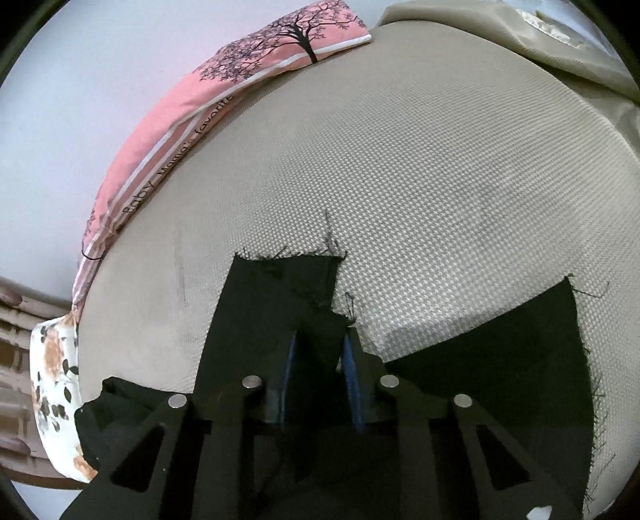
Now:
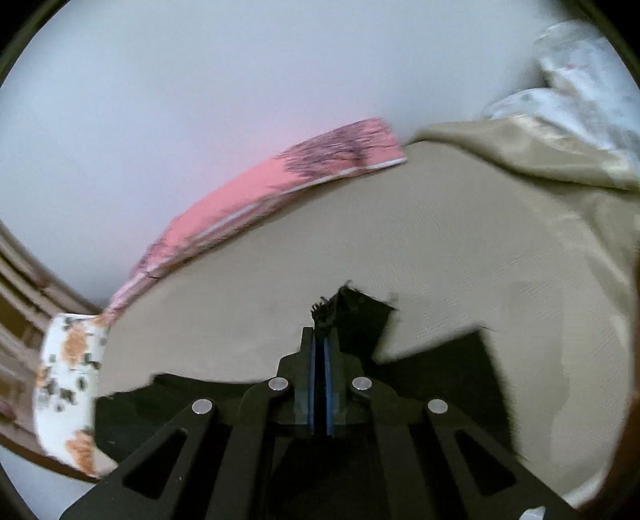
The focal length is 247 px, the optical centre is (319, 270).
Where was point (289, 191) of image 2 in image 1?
[210, 104]
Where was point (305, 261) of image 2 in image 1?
[237, 191]
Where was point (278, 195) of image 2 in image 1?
[196, 112]
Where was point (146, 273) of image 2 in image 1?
[85, 256]
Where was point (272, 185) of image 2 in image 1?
[186, 101]
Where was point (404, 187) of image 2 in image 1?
[377, 66]
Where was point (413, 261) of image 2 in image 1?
[409, 161]
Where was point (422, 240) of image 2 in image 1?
[419, 127]
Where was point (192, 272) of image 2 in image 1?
[127, 241]
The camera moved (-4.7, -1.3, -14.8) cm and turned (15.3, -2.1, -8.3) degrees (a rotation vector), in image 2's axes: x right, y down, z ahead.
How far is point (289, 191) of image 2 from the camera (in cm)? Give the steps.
In image 1: (210, 104)
Lens distortion: too large to triangulate
Depth by eye ≈ 42.3 cm
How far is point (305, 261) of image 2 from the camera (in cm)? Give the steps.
In image 1: (237, 191)
Lens distortion: too large to triangulate
Depth by eye ≈ 41.1 cm
